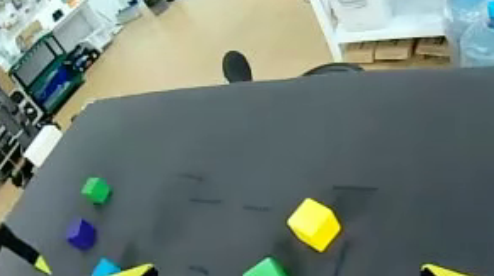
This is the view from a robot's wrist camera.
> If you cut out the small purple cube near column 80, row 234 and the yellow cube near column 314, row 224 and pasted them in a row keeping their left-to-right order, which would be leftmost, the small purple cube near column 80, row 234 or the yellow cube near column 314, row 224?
the small purple cube
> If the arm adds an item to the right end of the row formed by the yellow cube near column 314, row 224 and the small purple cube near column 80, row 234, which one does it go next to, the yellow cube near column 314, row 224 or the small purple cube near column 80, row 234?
the yellow cube
